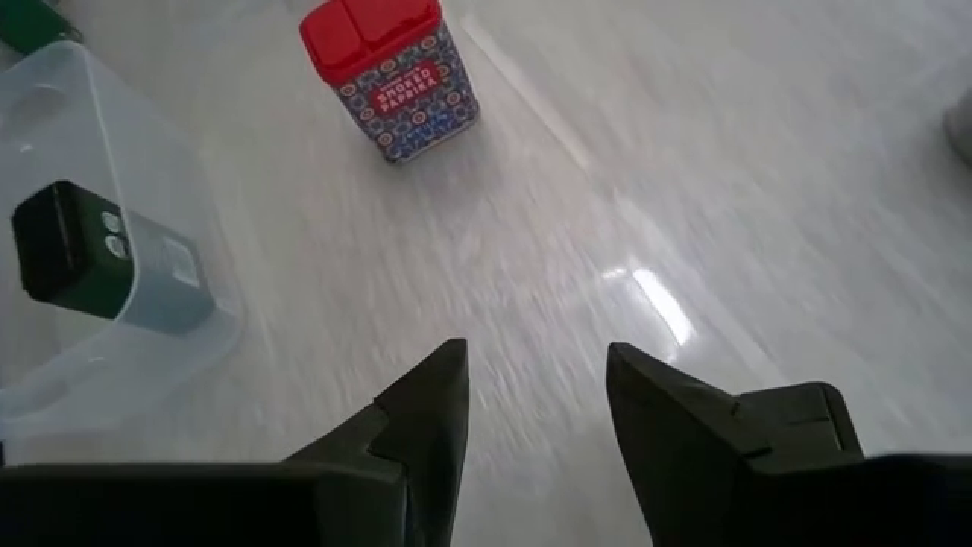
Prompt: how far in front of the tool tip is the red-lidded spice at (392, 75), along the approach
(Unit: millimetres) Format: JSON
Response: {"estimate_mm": 166}

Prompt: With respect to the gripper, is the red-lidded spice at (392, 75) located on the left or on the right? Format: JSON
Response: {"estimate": "left"}

